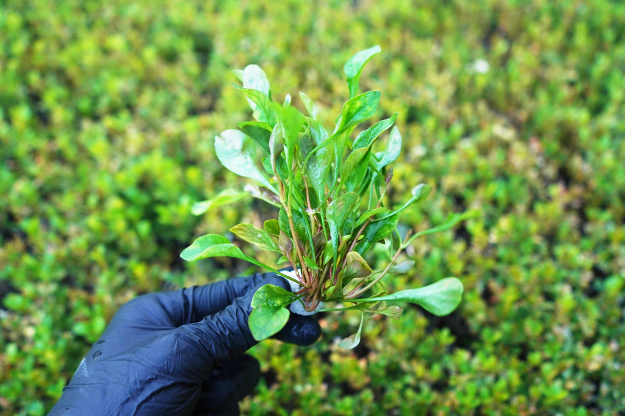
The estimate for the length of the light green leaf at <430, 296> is 4.6 cm.
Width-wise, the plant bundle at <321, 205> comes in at 11.3 cm.
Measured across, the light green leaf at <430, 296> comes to 1.2 cm.
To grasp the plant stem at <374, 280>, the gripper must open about 0.2 cm.
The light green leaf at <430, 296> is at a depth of 23.1 cm.
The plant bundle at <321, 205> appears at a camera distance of 21.6 cm.
